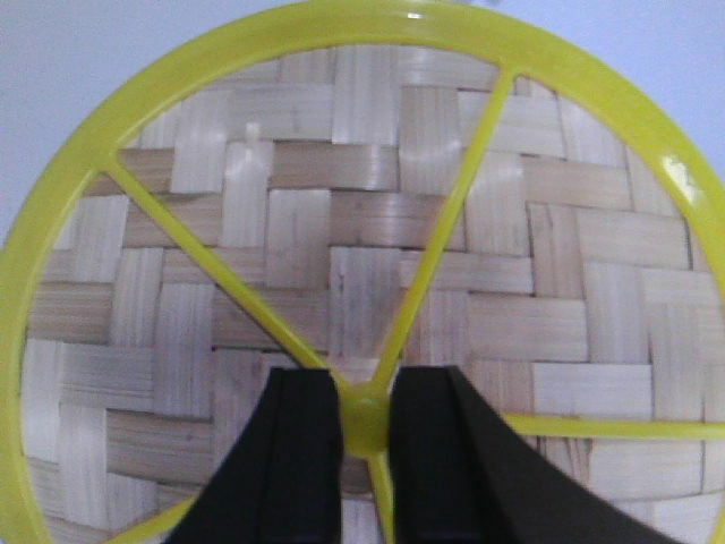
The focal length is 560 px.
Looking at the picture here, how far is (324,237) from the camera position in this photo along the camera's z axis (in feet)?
0.457

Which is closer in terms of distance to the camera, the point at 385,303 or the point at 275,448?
the point at 275,448

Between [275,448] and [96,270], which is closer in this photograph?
[275,448]

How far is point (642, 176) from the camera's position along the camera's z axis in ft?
0.503

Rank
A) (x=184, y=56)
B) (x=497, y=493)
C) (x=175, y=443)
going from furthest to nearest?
1. (x=184, y=56)
2. (x=175, y=443)
3. (x=497, y=493)

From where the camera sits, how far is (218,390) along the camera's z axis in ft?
0.436

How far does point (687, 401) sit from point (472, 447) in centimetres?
8.3

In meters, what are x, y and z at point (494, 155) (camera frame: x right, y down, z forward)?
(0.036, -0.028, 0.149)

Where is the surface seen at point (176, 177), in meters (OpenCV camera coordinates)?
(-0.048, -0.021, 0.146)

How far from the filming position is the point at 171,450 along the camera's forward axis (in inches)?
5.13

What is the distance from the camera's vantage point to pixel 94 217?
5.72 inches

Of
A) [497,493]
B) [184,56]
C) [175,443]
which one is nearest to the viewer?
[497,493]

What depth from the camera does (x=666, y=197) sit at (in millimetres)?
153

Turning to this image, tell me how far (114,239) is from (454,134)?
0.092 m

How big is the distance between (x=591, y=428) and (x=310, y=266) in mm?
78

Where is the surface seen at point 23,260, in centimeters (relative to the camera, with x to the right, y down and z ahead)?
(-8.5, 0.0, 14.2)

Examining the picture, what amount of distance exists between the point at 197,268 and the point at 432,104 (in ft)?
0.247

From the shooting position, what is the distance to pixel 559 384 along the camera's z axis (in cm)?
13.8

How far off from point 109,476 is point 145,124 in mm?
90

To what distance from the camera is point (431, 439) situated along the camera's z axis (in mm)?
92

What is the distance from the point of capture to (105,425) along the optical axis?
0.439ft

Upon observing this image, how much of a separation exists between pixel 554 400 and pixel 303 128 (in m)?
0.094

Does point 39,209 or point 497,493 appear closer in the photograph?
point 497,493
